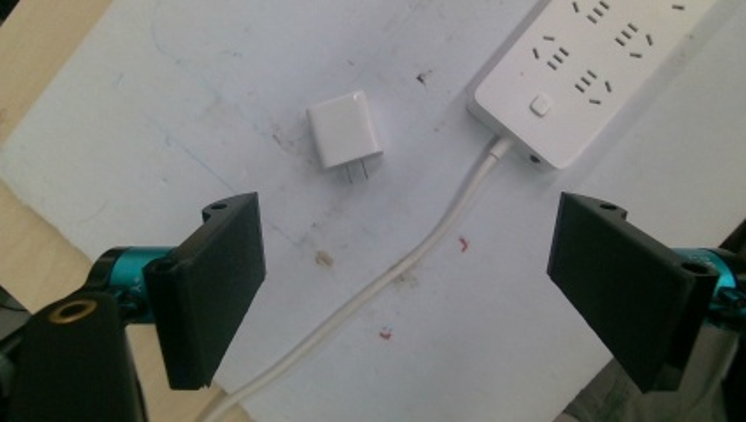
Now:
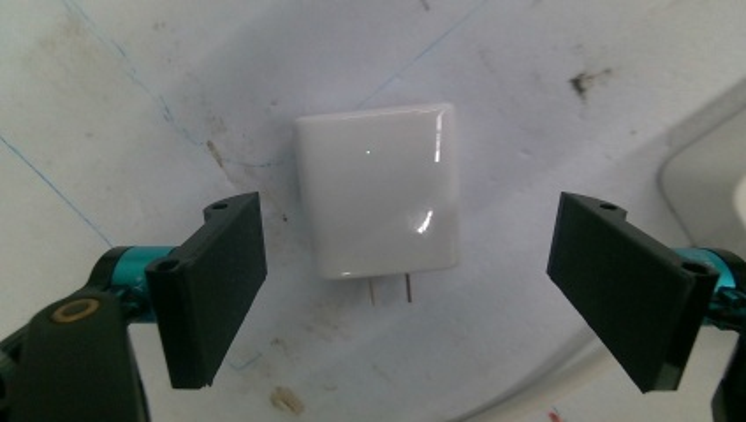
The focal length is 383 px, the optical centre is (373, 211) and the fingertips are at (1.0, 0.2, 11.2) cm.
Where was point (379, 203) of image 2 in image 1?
[342, 132]
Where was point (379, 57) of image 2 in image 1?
[337, 86]
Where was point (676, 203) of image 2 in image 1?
[475, 116]
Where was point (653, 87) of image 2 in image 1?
[451, 72]
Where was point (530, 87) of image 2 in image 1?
[401, 84]
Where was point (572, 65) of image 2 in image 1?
[415, 72]
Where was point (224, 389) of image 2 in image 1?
[292, 259]
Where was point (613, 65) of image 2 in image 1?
[431, 68]
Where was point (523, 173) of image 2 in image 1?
[408, 118]
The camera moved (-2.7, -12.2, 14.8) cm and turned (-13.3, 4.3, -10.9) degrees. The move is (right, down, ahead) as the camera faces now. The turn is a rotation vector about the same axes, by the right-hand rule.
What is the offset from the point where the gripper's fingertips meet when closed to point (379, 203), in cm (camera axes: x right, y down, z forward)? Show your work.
In image 1: (342, 132)
Lens distortion: small
With the camera's turn undone = (342, 132) rotated by (13.3, -4.3, 10.9) degrees = (335, 24)
Parallax in y = 24 - 203 = -179 px
Pixels from centre = 24 - 211 = -187 px
Depth = (focal length × move down - pixels from centre × move ahead) / parallax = (383 × (-12.2) - (-187) × 14.8) / (-179) = (-4672.6 - (-2767.6)) / (-179) = -1905 / (-179) = 10.6 cm
Right of the camera = (x - centre x) × depth / focal length = (379 - 373) × 10.6 / 383 = 0.2 cm
Down from the camera = (y - centre y) × depth / focal length = (203 - 211) × 10.6 / 383 = -0.2 cm
Offset = (right, down, depth) - fingertips = (0.2, -0.2, 10.6) - (1.0, 0.2, 11.2) = (-0.8, -0.4, -0.6) cm
If I closed now, would that point be between the fingertips? yes
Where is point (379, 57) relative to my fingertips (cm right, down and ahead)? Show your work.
In image 1: (337, 86)
Lens distortion: small
With the camera's turn undone = (337, 86) rotated by (13.3, -4.3, 10.9) degrees = (339, -32)
Parallax in y = -32 - 57 = -89 px
Pixels from centre = -32 - 211 = -243 px
Depth = (focal length × move down - pixels from centre × move ahead) / parallax = (383 × (-12.2) - (-243) × 14.8) / (-89) = (-4672.6 - (-3596.4)) / (-89) = -1076.2 / (-89) = 12.1 cm
Right of the camera = (x - centre x) × depth / focal length = (379 - 373) × 12.1 / 383 = 0.2 cm
Down from the camera = (y - centre y) × depth / focal length = (57 - 211) × 12.1 / 383 = -4.9 cm
Offset = (right, down, depth) - fingertips = (0.2, -4.9, 12.1) - (1.0, 0.2, 11.2) = (-0.8, -5.1, 0.9) cm
If I closed now, would that point be between the fingertips? no
